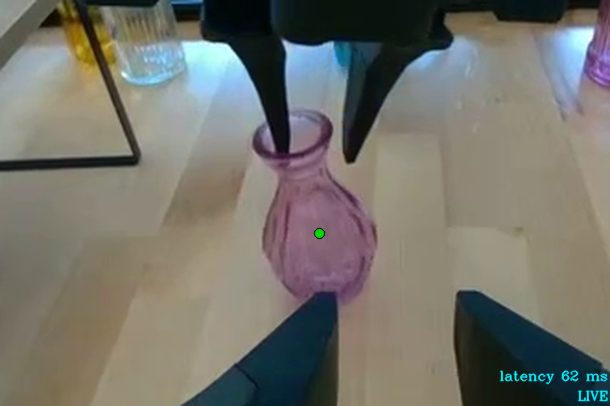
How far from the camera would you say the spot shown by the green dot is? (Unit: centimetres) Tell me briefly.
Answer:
Around 29.8 cm.
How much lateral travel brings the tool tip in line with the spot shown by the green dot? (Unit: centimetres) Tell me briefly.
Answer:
Something like 2.0 cm left.
